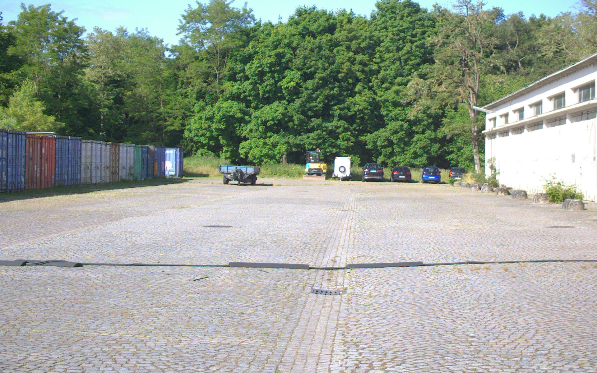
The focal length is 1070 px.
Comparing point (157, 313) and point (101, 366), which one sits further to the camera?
point (157, 313)

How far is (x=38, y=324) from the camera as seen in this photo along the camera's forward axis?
9.99 metres

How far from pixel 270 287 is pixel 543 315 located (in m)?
3.95

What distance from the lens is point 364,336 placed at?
32.4ft

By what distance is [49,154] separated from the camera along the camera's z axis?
1941 inches

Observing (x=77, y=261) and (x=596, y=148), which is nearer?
(x=77, y=261)

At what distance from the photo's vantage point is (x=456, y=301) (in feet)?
40.8

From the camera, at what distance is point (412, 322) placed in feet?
35.5

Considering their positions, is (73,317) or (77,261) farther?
(77,261)

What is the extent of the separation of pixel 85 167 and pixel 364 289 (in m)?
43.5

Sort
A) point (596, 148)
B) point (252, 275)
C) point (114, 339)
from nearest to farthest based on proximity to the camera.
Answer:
point (114, 339) < point (252, 275) < point (596, 148)

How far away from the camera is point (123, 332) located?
968cm

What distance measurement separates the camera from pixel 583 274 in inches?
587

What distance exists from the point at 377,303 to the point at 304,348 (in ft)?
10.3

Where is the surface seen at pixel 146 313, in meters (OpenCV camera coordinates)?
(-1.54, 1.33, 10.89)

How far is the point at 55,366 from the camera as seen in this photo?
8016 mm

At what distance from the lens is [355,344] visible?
9342 millimetres

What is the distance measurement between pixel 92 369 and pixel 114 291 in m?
5.11

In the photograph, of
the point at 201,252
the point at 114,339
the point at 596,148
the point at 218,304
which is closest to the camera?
the point at 114,339

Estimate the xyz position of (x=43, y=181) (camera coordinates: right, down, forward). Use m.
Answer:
(-11.49, -0.05, 48.31)

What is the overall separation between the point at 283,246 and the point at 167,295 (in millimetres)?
7461

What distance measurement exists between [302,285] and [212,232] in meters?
9.49

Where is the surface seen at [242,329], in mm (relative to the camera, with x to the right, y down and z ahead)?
(-508, 1388, 10102)
